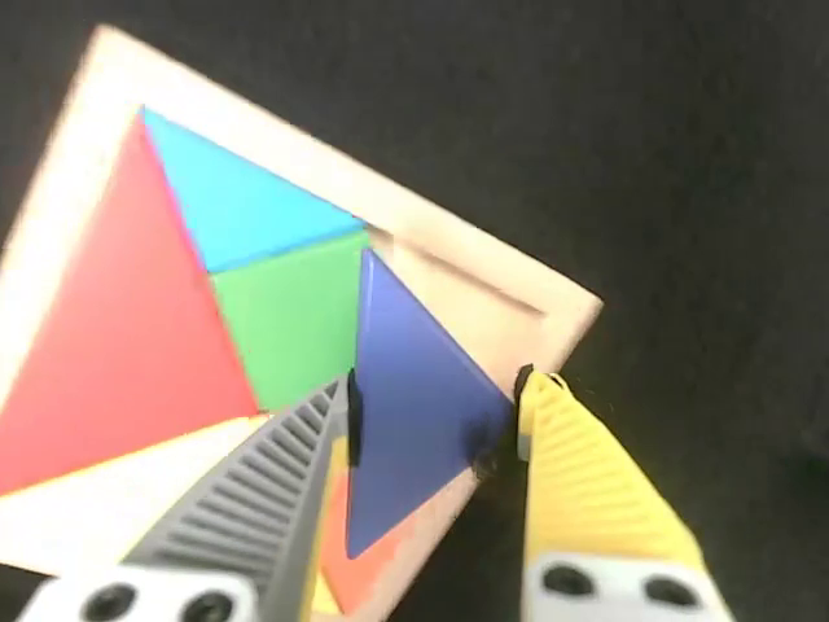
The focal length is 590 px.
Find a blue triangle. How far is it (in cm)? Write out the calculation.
Pixel: (246, 214)
Edges: (203, 264), (254, 165)
Apparent size = √((254 − 203)² + (264 − 165)²) = 111 px
Actual size ≈ 2.4 cm
Distance from the camera = focal length × actual size / apparent size = 590 × 2.4 / 111 = 12.8 cm
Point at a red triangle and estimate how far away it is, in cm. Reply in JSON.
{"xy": [131, 368], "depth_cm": 13.4}
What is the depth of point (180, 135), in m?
0.12
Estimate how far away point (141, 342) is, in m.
0.13
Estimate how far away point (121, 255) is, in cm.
12.6
